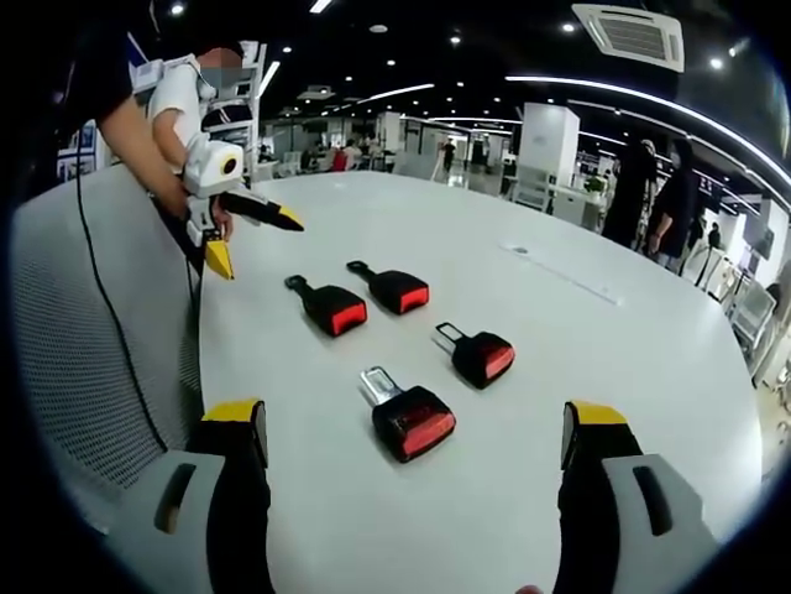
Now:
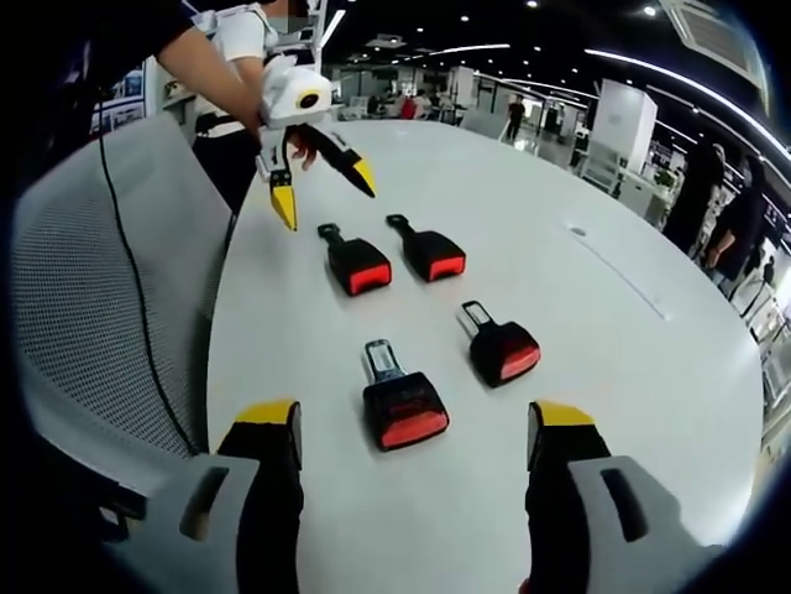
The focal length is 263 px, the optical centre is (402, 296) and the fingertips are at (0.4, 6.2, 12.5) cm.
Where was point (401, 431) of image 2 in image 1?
[418, 437]
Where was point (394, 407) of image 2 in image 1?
[406, 417]
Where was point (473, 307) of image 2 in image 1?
[446, 327]
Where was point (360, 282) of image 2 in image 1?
[341, 322]
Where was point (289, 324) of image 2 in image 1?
[281, 368]
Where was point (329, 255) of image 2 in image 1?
[304, 303]
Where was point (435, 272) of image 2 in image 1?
[405, 305]
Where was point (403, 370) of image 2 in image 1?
[401, 387]
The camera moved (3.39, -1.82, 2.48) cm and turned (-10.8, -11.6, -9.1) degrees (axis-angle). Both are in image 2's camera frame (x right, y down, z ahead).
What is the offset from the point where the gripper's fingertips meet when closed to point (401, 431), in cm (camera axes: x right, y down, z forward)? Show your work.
Same point in image 1: (418, 437)
Lens distortion: small
Corrected for the turn = (418, 437) rotated by (10.8, 11.6, 9.1) degrees = (451, 386)
Disparity in x = 451 − 401 = 50 px
Pixels from centre = 451 − 402 = 49 px
Depth = (focal length × move right − pixels from centre × move ahead) ÷ disparity = (263 × 3.39 − 49 × 2.48) ÷ 50 = (891.57 − 121.52) ÷ 50 = 770.05 ÷ 50 = 15.4 cm
Right of the camera ≈ 0.0 cm
Down from the camera ≈ 8.8 cm
Offset = (right, down, depth) − fingertips = (0.0, 8.8, 15.4) − (0.4, 6.2, 12.5) = (-0.4, 2.6, 2.9) cm
Would closing now pinch that exact spot? no
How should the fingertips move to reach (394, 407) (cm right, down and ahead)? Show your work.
Same point in image 1: (406, 417)
Lens distortion: small
Corrected for the turn = (406, 417) rotated by (10.8, 11.6, 9.1) degrees = (443, 366)
Disparity in x = 443 − 394 = 49 px
Pixels from centre = 443 − 402 = 41 px
Depth = (focal length × move right − pixels from centre × move ahead) ÷ disparity = (263 × 3.39 − 41 × 2.48) ÷ 49 = (891.57 − 101.68) ÷ 49 = 789.89 ÷ 49 = 16.1 cm
Right of the camera ≈ -0.5 cm
Down from the camera ≈ 7.3 cm
Offset = (right, down, depth) − fingertips = (-0.5, 7.3, 16.1) − (0.4, 6.2, 12.5) = (-0.9, 1.1, 3.6) cm
Would closing now pinch that exact spot? no
